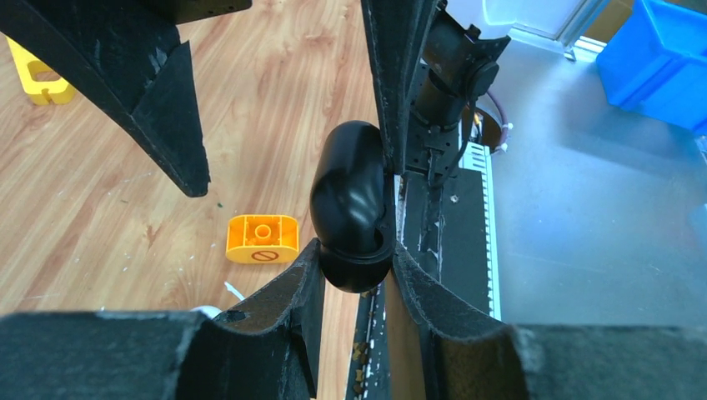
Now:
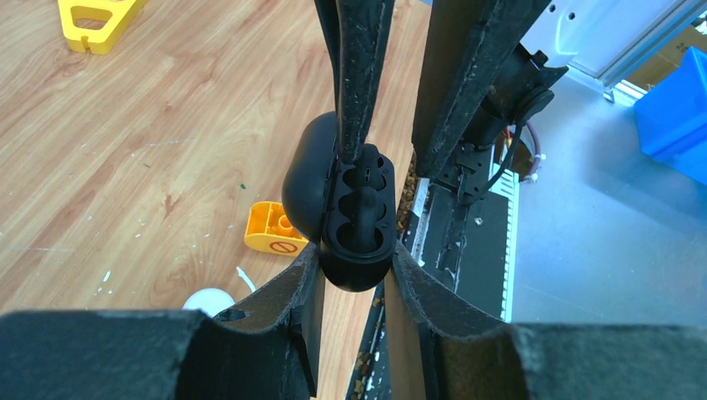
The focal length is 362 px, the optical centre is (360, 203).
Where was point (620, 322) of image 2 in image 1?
[609, 271]
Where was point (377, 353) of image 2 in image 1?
[372, 341]
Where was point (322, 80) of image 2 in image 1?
[282, 90]
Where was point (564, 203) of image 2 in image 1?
[537, 167]
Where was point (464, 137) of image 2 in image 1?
[429, 121]
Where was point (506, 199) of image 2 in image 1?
[479, 173]
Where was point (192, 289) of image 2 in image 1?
hidden
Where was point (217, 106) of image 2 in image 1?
hidden
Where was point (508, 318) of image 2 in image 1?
[497, 290]
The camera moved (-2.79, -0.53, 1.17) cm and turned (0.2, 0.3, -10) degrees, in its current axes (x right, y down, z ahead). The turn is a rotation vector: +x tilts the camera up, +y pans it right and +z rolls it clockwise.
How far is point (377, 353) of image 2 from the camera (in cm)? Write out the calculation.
In image 1: (372, 341)
Lens distortion: small
Without the rotation = (372, 341) rotated by (-0.2, -0.3, 10) degrees = (346, 342)
Parallax in x = 346 − 377 = -31 px
Pixels from centre = 346 − 360 = -14 px
Depth = (focal length × move right − pixels from centre × move ahead) / parallax = (362 × (-2.79) − (-14) × 1.17) / (-31) = (-1009.98 − (-16.38)) / (-31) = -993.6 / (-31) = 32.1 cm
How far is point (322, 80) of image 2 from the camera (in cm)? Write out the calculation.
In image 1: (282, 90)
Lens distortion: small
Without the rotation = (282, 90) rotated by (-0.2, -0.3, 10) degrees = (301, 79)
Parallax in x = 301 − 322 = -21 px
Pixels from centre = 301 − 360 = -59 px
Depth = (focal length × move right − pixels from centre × move ahead) / parallax = (362 × (-2.79) − (-59) × 1.17) / (-21) = (-1009.98 − (-69.03)) / (-21) = -940.95 / (-21) = 44.8 cm
